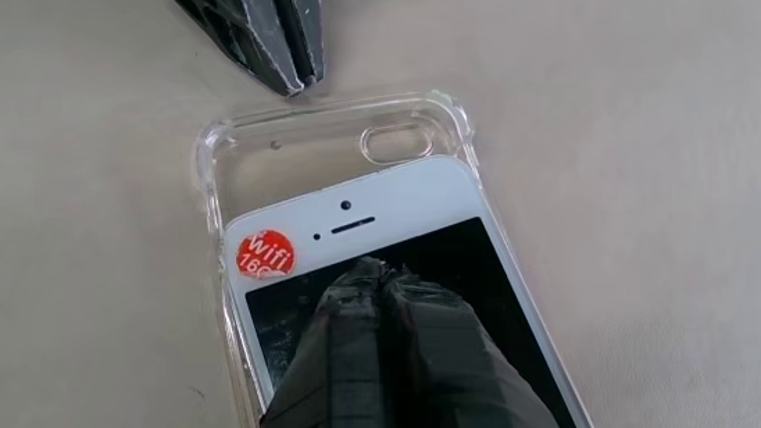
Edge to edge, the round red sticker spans 1.1 cm.
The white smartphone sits 11.2 cm from the camera.
